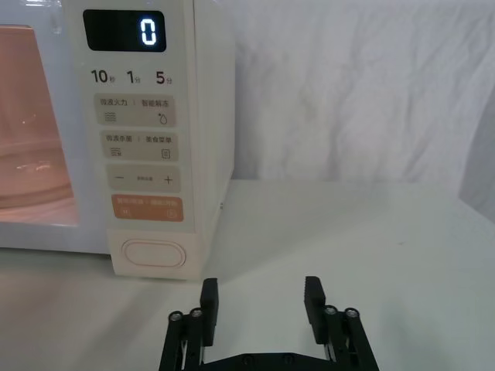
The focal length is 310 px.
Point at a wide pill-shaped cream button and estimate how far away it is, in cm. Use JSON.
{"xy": [152, 253], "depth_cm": 26.9}
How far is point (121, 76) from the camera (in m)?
0.206
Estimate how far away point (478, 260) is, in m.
0.338
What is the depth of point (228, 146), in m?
0.436
